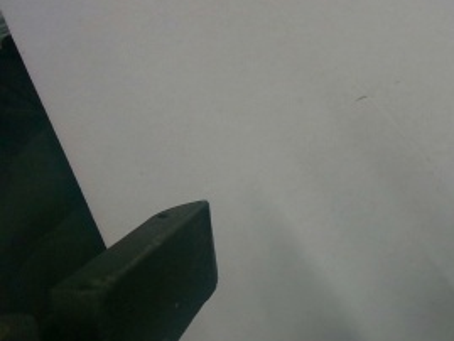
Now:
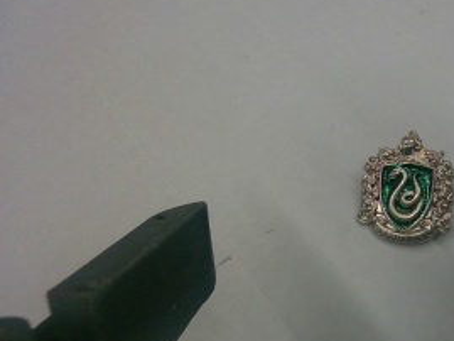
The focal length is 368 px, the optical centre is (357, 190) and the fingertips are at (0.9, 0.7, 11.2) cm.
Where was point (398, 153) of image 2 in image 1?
out of view
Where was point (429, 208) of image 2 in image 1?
out of view
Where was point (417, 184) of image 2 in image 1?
out of view
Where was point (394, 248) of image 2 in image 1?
out of view
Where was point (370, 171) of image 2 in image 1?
out of view
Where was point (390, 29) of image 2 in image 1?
out of view
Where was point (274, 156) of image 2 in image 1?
[399, 32]
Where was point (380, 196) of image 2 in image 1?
out of view
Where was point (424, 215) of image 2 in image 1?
out of view
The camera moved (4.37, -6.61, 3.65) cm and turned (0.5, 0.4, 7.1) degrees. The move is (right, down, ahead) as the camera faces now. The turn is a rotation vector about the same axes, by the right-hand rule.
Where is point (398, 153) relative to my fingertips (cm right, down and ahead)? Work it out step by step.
Same point in image 1: out of view, so can't triangulate
Depth by eye ≈ 13.2 cm
Right of the camera = (x - centre x) × depth / focal length = (398 - 357) × 13.2 / 368 = 1.5 cm
Down from the camera = (y - centre y) × depth / focal length = (153 - 190) × 13.2 / 368 = -1.3 cm
From the fingertips = (right, down, depth) - fingertips = (1.5, -1.3, 13.2) - (0.9, 0.7, 11.2) = (0.6, -2.0, 2.0) cm
Would the fingertips close on that exact spot? no
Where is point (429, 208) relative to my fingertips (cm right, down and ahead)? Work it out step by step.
Same point in image 1: out of view, so can't triangulate
Depth by eye ≈ 12.7 cm
Right of the camera = (x - centre x) × depth / focal length = (429 - 357) × 12.7 / 368 = 2.5 cm
Down from the camera = (y - centre y) × depth / focal length = (208 - 190) × 12.7 / 368 = 0.6 cm
From the fingertips = (right, down, depth) - fingertips = (2.5, 0.6, 12.7) - (0.9, 0.7, 11.2) = (1.6, -0.1, 1.5) cm
Would the fingertips close on that exact spot? maybe
